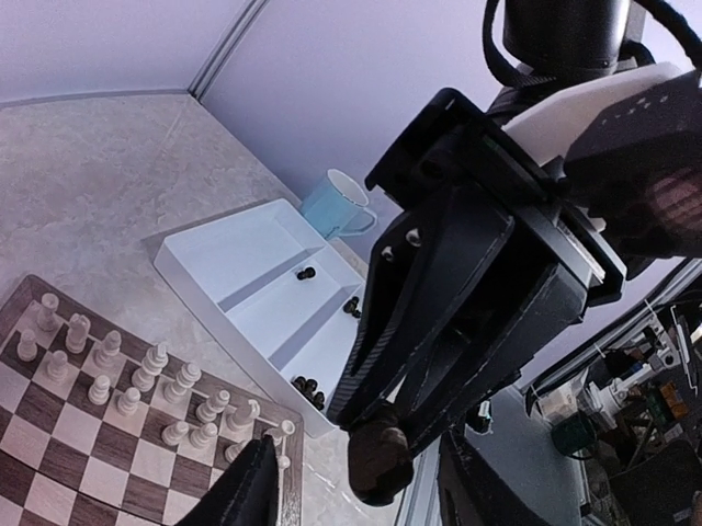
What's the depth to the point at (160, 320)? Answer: 34.7 centimetres
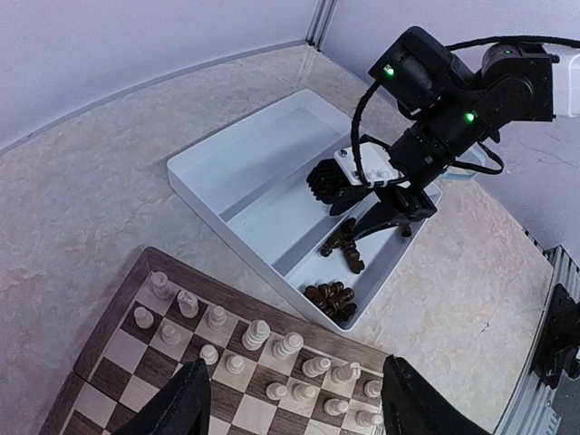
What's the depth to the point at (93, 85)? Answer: 41.3 centimetres
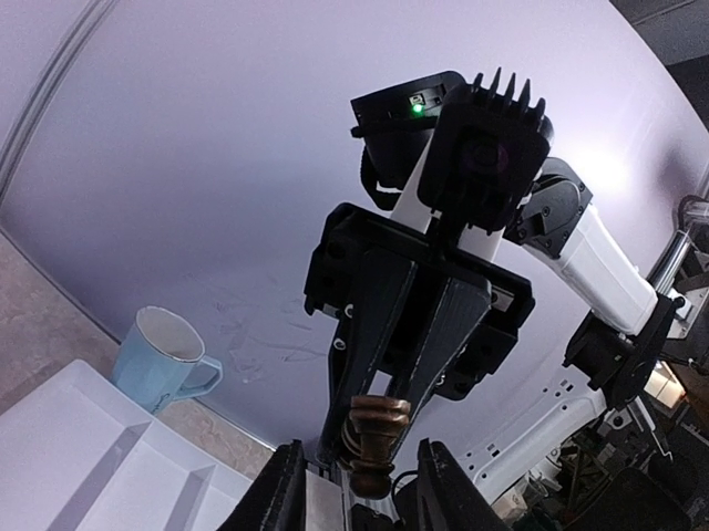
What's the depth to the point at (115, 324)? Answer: 52.5 centimetres
